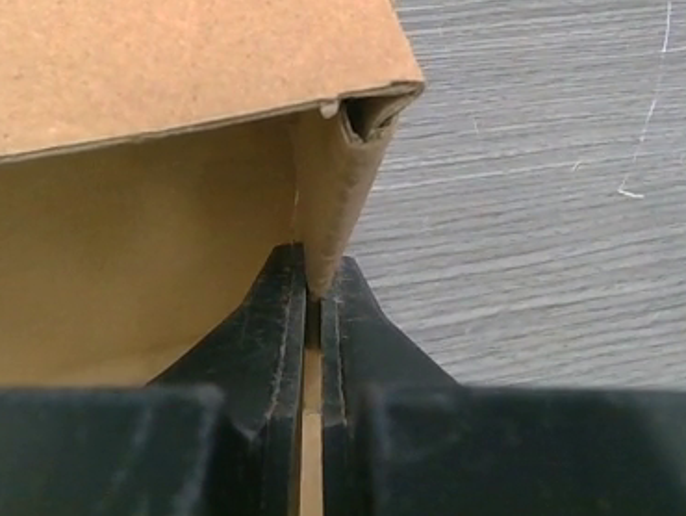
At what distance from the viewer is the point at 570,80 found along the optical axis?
0.833 feet

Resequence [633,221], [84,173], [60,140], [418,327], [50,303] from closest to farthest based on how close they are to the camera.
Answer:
[60,140], [84,173], [50,303], [418,327], [633,221]

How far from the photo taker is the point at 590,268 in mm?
223

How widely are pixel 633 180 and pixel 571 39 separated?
0.061 meters

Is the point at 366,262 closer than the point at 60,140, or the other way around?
the point at 60,140

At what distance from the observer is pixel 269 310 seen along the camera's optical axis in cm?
11.1

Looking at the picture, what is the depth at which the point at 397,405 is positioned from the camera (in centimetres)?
4.3

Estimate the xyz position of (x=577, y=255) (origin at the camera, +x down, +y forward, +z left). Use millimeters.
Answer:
(-1, 224, -72)

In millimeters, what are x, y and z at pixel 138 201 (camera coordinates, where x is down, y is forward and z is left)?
(-11, 144, 41)

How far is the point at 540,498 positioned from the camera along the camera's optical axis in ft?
0.108

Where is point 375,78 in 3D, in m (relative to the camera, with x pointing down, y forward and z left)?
(-0.021, 0.085, -0.004)

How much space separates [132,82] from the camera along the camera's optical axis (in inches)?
3.30

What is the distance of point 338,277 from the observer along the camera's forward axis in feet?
0.427

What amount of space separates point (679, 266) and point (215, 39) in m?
0.186

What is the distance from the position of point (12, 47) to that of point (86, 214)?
0.063 m

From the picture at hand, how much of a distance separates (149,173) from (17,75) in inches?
2.23

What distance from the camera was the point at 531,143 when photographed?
0.788 feet

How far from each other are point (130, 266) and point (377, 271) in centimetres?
7.9

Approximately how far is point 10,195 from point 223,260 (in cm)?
4.8

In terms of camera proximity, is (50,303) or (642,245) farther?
(642,245)

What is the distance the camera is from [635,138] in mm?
246

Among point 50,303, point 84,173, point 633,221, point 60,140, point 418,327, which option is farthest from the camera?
point 633,221

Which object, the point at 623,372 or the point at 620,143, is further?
the point at 620,143
